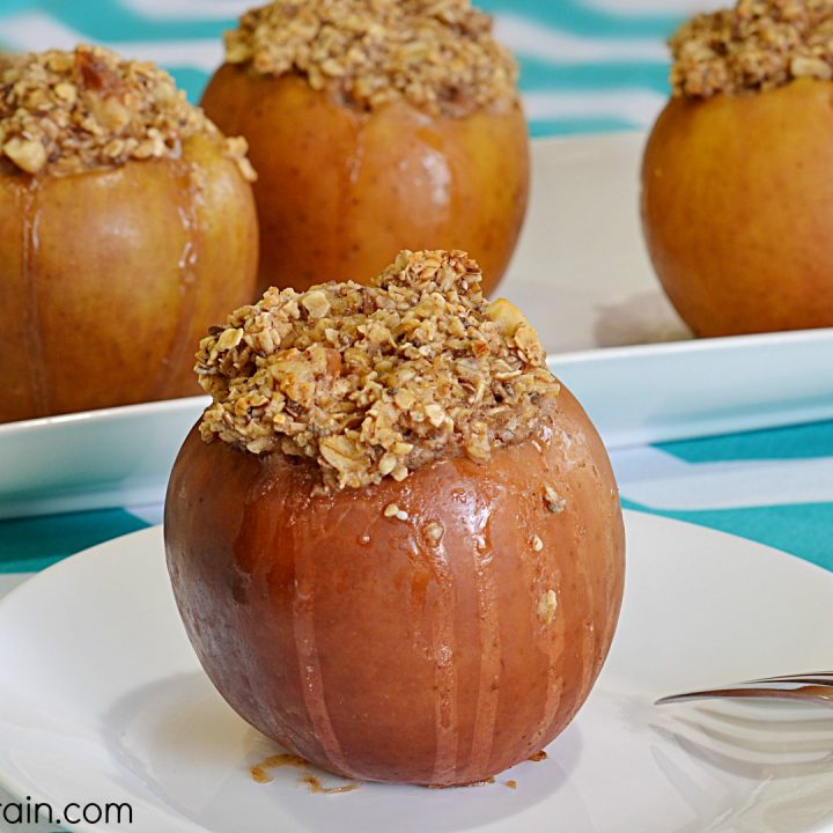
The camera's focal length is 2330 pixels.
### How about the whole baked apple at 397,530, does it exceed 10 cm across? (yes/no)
No

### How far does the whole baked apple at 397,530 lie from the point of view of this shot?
Close to 37.7 cm.

